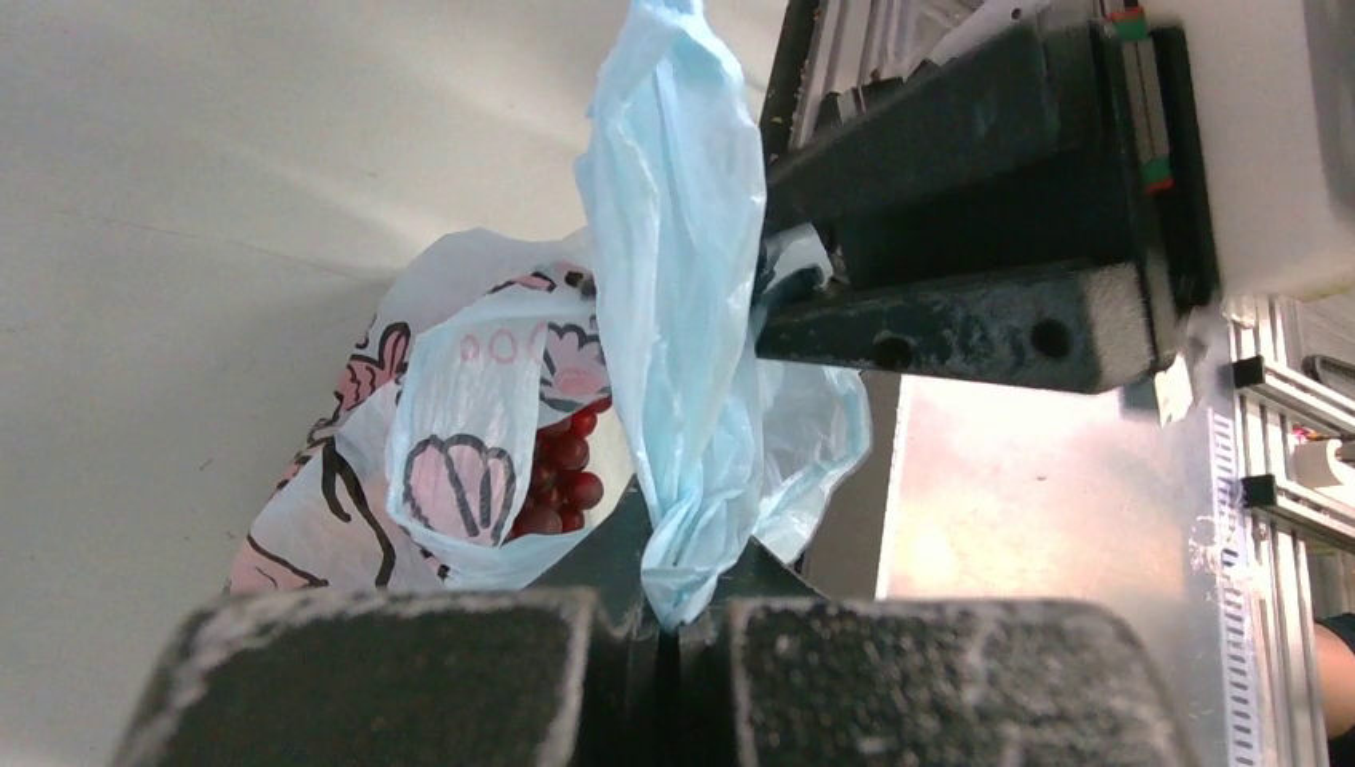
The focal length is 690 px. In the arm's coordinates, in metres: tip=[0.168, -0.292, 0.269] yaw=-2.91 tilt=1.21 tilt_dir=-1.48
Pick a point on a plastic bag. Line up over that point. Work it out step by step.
Plastic bag: pixel (675, 374)
Going straight down, the gripper lands at: (515, 554)
Offset right in the picture ≈ -0.020 m (measured parallel to the ground, though from here the point appears right of the landing spot)
Offset up in the picture ≈ 0.003 m
Picture right, in the arm's axes = (cos(yaw), sin(yaw)) = (cos(-2.91), sin(-2.91)) = (-0.973, -0.230)
Picture up, in the arm's axes = (-sin(yaw), cos(yaw)) = (0.230, -0.973)
Move = offset right × picture right + offset up × picture up = -0.020 × (-0.973, -0.230) + 0.003 × (0.230, -0.973) = (0.020, 0.002) m
Target = tip + move = (0.168, -0.292) + (0.020, 0.002) = (0.188, -0.290) m
Length of the move = √(0.020² + 0.002²) = 0.02010 m
Lined up to begin with (within 0.02 m)? 0.02010 ≥ 0.02, so no
